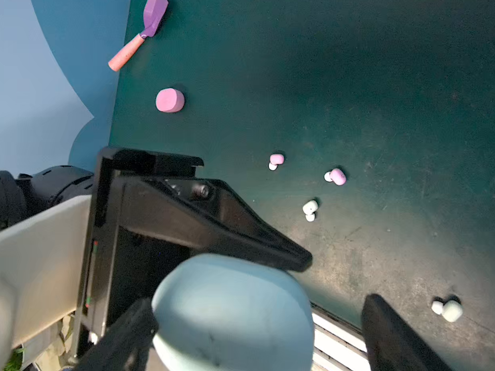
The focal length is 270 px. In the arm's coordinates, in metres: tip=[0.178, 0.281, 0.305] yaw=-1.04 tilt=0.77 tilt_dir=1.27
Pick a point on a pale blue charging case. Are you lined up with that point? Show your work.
Pale blue charging case: at (232, 328)
Spot straight below the gripper: (246, 310)
Gap right in the image ≈ 0.001 m
Gap up in the image ≈ -0.002 m
Image right, in the arm's axes = (cos(yaw), sin(yaw)) = (cos(-1.04), sin(-1.04)) = (0.506, -0.862)
Image up, in the arm's axes = (-sin(yaw), cos(yaw)) = (0.862, 0.506)
Move = gap right * image right + gap up * image up = 0.001 * (0.506, -0.862) + (-0.002) * (0.862, 0.506) = (-0.001, -0.002) m
New position = tip + move = (0.178, 0.281) + (-0.001, -0.002) = (0.177, 0.279) m
Distance to move = sqrt((-0.001)^2 + (-0.002)^2) = 0.002 m
Lined up (within 0.02 m)? 0.002 < 0.02, so yes
